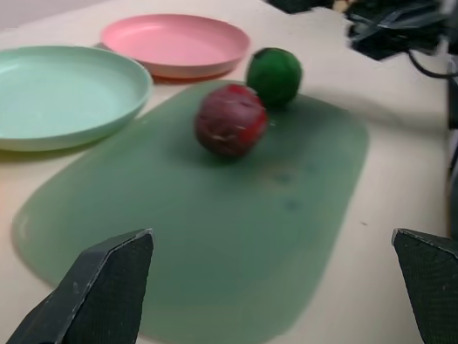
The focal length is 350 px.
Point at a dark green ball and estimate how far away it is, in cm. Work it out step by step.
Position in the image: (273, 74)
Edges: (256, 53), (293, 97)
Span in pixels = √((293 - 256)² + (97 - 53)²) = 57 px
Actual span ≈ 5.7 cm
Depth = focal length · actual span / span in pixels = 350 · 5.7 / 57 = 35.0 cm
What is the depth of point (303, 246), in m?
0.233
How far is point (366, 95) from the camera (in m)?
0.419
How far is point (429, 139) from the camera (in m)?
0.358
